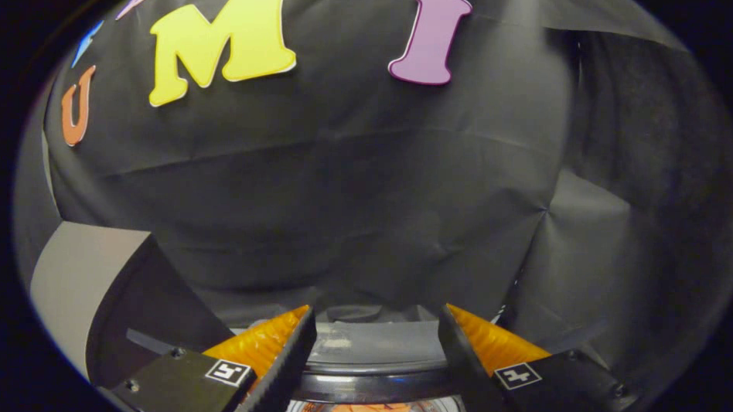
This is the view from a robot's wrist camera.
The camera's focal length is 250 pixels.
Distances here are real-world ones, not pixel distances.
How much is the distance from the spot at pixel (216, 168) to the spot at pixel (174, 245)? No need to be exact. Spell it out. thirty-five centimetres
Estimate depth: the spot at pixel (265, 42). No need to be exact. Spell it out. thirty-two centimetres
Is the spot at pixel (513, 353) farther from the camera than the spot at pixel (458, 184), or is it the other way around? the spot at pixel (458, 184)
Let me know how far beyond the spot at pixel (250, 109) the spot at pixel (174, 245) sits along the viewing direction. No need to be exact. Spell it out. seventeen centimetres
